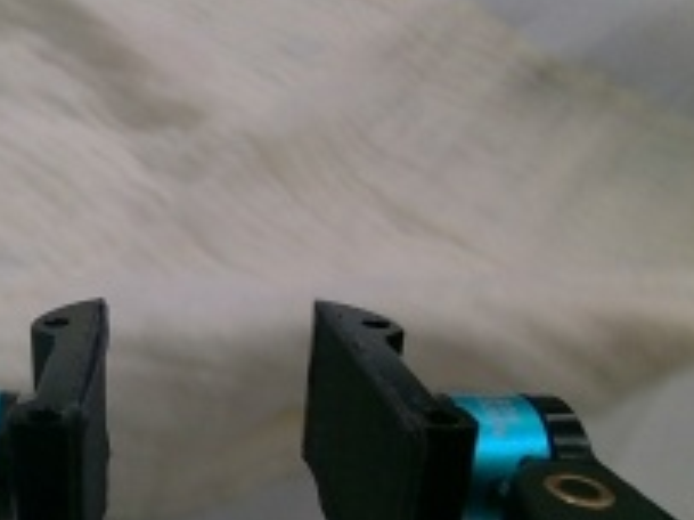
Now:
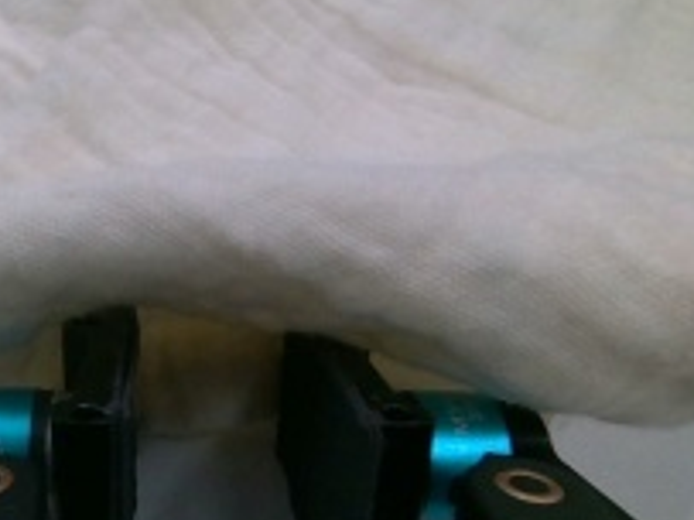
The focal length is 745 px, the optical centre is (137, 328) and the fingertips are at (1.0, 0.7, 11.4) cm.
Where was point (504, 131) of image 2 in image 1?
[475, 271]
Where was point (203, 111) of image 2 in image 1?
[280, 237]
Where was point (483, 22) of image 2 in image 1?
[464, 200]
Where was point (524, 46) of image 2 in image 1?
[491, 219]
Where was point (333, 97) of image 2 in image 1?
[363, 238]
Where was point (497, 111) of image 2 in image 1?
[471, 258]
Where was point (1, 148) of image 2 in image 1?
[148, 246]
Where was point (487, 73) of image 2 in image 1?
[465, 233]
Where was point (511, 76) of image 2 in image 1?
[481, 237]
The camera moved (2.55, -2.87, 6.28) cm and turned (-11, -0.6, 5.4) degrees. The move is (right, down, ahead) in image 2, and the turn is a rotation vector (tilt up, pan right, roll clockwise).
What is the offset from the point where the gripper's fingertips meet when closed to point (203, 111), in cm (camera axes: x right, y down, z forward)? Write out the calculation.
Match in image 1: (280, 237)
Lens distortion: small
Without the rotation = (280, 237) rotated by (11, 0.6, -5.4) degrees = (278, 72)
Parallax in x = 278 - 203 = 75 px
Pixels from centre = 278 - 137 = 141 px
Depth = (focal length * move right - pixels from centre * move ahead) / parallax = (745 * 2.55 - 141 * 6.28) / 75 = (1899.75 - 885.48) / 75 = 1014.27 / 75 = 13.5 cm
Right of the camera = (x - centre x) * depth / focal length = (203 - 137) * 13.5 / 745 = 1.2 cm
Down from the camera = (y - centre y) * depth / focal length = (111 - 328) * 13.5 / 745 = -3.9 cm
Offset = (right, down, depth) - fingertips = (1.2, -3.9, 13.5) - (1.0, 0.7, 11.4) = (0.2, -4.6, 2.1) cm
Between the fingers? no
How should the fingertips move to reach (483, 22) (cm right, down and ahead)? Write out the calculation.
Match in image 1: (464, 200)
Lens distortion: small
Without the rotation = (464, 200) rotated by (11, 0.6, -5.4) degrees = (471, 11)
Parallax in x = 471 - 483 = -12 px
Pixels from centre = 471 - 137 = 334 px
Depth = (focal length * move right - pixels from centre * move ahead) / parallax = (745 * 2.55 - 334 * 6.28) / (-12) = (1899.75 - 2097.52) / (-12) = -197.77 / (-12) = 16.5 cm
Right of the camera = (x - centre x) * depth / focal length = (483 - 137) * 16.5 / 745 = 7.7 cm
Down from the camera = (y - centre y) * depth / focal length = (22 - 328) * 16.5 / 745 = -6.8 cm
Offset = (right, down, depth) - fingertips = (7.7, -6.8, 16.5) - (1.0, 0.7, 11.4) = (6.7, -7.5, 5.1) cm
Between the fingers? no
